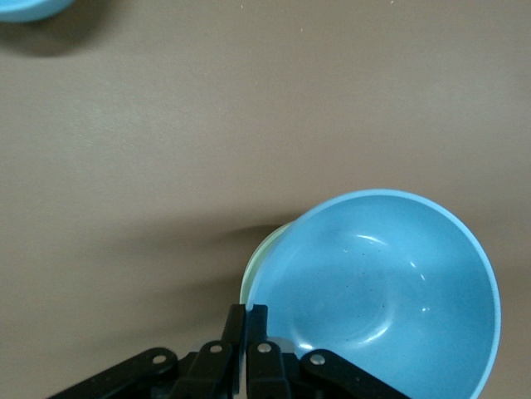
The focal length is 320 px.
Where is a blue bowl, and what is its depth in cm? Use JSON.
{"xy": [377, 278], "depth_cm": 19.6}
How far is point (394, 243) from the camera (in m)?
0.184
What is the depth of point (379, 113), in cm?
31.8
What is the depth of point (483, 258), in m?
0.155
